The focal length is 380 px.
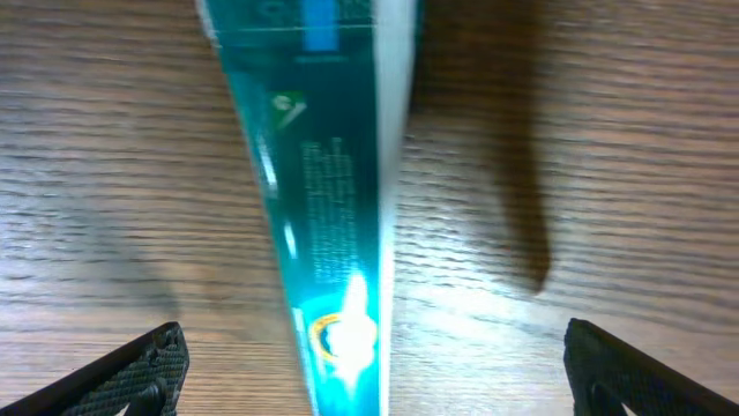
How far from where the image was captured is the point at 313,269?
76 millimetres

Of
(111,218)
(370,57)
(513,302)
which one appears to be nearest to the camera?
(370,57)

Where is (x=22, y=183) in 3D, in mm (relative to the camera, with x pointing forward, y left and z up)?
(80, 74, 5)

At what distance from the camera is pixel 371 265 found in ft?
0.25

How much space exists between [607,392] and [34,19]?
13.1cm

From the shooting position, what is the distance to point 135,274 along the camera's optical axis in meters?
0.09

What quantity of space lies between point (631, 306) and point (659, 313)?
0.01m

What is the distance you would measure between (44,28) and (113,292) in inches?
2.47

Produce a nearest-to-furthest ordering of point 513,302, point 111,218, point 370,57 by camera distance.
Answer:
point 370,57, point 111,218, point 513,302

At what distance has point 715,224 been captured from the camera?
3.80 inches

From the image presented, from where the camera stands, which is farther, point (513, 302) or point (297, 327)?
point (513, 302)

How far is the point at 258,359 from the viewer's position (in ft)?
0.37

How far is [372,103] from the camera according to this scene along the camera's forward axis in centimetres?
6.4

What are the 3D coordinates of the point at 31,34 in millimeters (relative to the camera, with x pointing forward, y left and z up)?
(66, 59, 31)

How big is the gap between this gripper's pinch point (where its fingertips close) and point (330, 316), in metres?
0.02

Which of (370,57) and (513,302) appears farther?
(513,302)

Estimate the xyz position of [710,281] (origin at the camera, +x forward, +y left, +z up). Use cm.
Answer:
(10.7, -9.9, -2.1)

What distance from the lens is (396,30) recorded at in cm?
6.2

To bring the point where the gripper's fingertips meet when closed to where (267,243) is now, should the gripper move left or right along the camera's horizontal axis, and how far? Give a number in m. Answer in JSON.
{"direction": "left", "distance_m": 0.024}

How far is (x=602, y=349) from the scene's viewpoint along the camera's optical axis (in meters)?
0.08

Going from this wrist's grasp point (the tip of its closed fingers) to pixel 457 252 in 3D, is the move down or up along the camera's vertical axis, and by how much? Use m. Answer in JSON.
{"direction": "up", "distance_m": 0.023}

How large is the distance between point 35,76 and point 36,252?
0.04 metres

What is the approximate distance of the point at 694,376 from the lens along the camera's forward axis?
5.13 inches

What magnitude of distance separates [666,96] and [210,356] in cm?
13.3

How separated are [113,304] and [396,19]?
99 mm

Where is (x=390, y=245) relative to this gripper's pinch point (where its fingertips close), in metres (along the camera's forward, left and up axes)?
(-0.002, -0.006, 0.025)
